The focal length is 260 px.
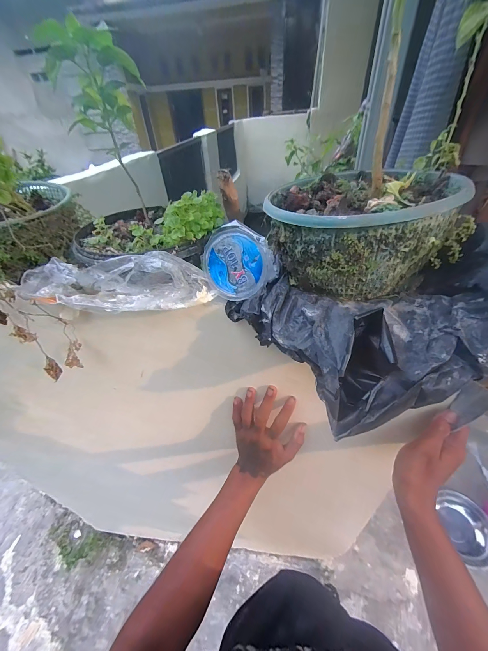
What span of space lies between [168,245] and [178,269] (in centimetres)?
4.9

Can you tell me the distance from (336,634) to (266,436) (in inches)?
12.47

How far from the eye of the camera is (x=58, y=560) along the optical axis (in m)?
1.520

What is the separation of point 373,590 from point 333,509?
27.5 centimetres

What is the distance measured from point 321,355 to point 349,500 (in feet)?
4.196

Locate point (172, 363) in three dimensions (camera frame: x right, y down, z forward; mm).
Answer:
(-112, 60, 416)

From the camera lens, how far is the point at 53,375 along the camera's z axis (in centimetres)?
35.6

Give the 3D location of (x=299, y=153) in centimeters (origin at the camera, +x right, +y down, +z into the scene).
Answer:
(29.3, -90.1, 138.6)

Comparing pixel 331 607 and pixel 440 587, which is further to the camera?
pixel 331 607

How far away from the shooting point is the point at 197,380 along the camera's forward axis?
0.426 meters

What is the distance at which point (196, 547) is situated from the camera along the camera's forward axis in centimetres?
38.6

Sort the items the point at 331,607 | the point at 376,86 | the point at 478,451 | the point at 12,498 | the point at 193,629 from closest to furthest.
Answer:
the point at 193,629 < the point at 331,607 < the point at 376,86 < the point at 478,451 < the point at 12,498

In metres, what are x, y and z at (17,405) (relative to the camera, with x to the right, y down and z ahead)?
(-0.533, 0.188, 0.623)

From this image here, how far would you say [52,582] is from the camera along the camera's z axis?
1448 mm

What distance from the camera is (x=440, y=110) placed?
69.5 centimetres

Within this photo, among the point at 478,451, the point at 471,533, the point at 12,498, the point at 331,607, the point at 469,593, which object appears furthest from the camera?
the point at 12,498

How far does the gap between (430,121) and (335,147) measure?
0.930 m

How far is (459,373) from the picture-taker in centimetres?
21.1

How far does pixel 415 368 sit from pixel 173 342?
0.959ft

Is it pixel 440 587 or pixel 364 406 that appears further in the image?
pixel 440 587

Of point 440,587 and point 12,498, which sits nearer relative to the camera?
point 440,587

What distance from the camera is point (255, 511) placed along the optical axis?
4.155 ft

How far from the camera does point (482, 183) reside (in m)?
0.795
